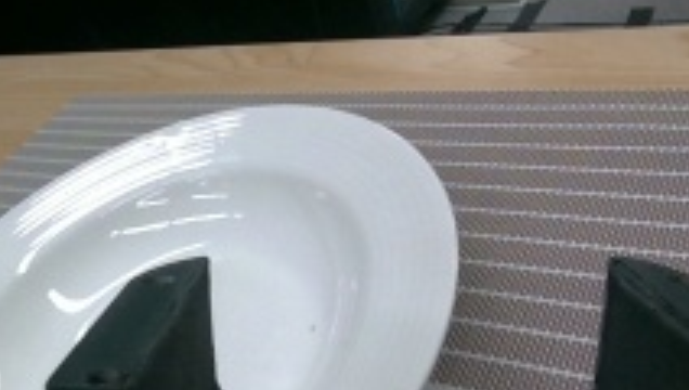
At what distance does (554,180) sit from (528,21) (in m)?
1.453

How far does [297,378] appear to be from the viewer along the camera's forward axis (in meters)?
0.225

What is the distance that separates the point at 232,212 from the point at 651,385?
21.4cm

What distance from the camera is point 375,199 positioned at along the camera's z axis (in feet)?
0.766

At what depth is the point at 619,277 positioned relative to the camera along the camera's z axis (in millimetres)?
91

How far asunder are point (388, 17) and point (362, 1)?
103mm

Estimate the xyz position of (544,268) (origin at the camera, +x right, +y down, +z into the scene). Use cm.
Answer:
(6.7, 2.5, 23.4)

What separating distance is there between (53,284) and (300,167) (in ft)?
0.357

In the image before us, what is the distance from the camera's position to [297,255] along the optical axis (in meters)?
0.257

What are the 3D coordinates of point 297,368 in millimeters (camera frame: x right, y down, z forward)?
(-15, 57, 227)

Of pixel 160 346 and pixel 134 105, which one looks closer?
pixel 160 346

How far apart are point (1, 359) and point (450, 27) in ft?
5.166

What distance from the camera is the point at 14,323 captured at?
0.867ft

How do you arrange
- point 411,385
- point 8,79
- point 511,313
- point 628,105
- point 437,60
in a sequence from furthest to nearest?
1. point 8,79
2. point 437,60
3. point 628,105
4. point 511,313
5. point 411,385

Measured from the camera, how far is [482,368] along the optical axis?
0.211 m

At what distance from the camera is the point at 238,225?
0.909 ft

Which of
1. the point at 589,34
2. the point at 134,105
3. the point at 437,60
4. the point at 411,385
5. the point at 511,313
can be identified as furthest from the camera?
the point at 134,105

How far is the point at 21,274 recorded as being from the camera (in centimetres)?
27.5

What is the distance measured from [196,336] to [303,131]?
0.191 meters

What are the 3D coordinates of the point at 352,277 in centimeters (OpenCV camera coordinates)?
(0.3, 2.7, 22.7)

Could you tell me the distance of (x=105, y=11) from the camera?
4.434ft

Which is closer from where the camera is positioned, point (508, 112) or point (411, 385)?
point (411, 385)

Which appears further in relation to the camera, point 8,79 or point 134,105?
point 8,79
